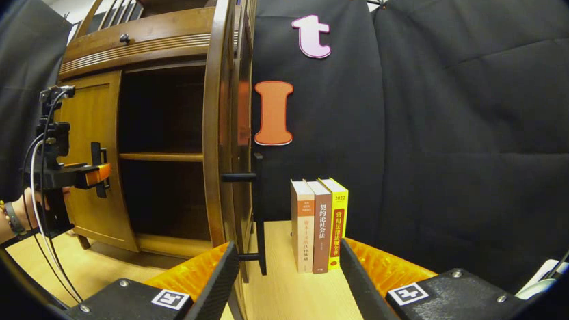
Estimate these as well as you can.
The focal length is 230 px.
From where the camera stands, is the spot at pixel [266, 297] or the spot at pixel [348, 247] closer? The spot at pixel [348, 247].
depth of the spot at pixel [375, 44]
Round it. 97 centimeters.
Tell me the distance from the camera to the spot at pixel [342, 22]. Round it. 95 centimeters.
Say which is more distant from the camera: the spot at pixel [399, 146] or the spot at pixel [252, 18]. The spot at pixel [399, 146].
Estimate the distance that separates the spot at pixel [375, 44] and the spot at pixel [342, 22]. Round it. 23 centimeters.
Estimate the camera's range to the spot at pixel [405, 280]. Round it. 8 centimeters.
